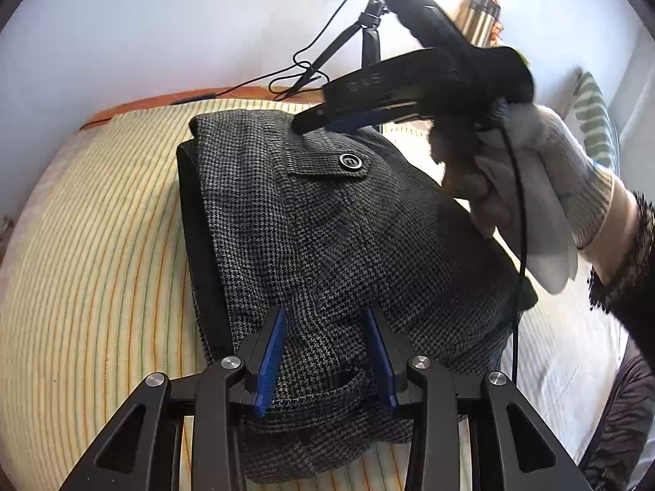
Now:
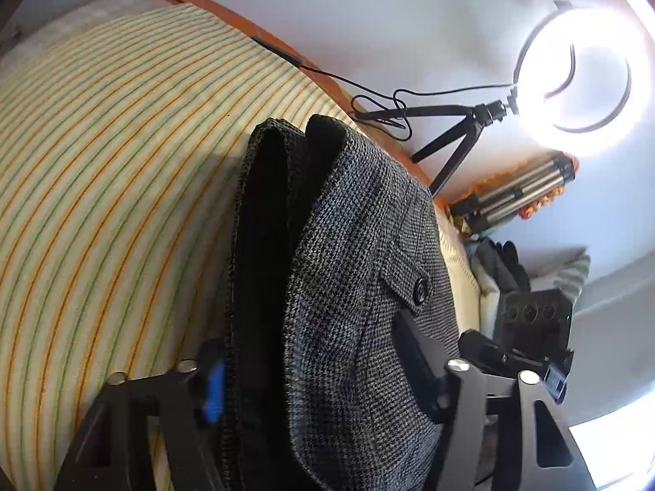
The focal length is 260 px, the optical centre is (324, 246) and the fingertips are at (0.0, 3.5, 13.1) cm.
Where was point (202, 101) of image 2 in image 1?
[156, 161]
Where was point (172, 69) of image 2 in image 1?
[128, 157]
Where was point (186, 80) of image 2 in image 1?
[140, 157]
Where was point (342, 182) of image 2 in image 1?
[211, 140]
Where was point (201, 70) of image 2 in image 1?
[146, 146]
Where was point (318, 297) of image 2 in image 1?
[235, 206]
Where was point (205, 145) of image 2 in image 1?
[168, 180]
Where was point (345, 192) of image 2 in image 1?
[219, 145]
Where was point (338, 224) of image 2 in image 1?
[226, 162]
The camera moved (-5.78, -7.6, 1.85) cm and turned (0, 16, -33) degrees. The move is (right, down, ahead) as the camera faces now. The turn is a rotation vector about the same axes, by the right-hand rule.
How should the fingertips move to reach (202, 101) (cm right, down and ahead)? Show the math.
Match in image 1: (156, 161)
Lens distortion: too large to triangulate
Depth ≈ 14.1 cm
Right of the camera ≈ -8.2 cm
Down from the camera ≈ -9.8 cm
From the fingertips = (right, down, depth) − fingertips = (-8.2, -9.8, 14.1) − (0.0, 3.5, 13.1) = (-8.2, -13.3, 1.0) cm
Is that point where the fingertips would close? no
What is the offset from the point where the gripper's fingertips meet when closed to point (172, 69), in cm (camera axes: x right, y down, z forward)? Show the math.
Match in image 1: (128, 157)
Lens distortion: too large to triangulate
Depth ≈ 12.9 cm
Right of the camera ≈ -10.9 cm
Down from the camera ≈ -12.7 cm
From the fingertips = (right, down, depth) − fingertips = (-10.9, -12.7, 12.9) − (0.0, 3.5, 13.1) = (-10.9, -16.2, -0.2) cm
Is that point where the fingertips would close? no
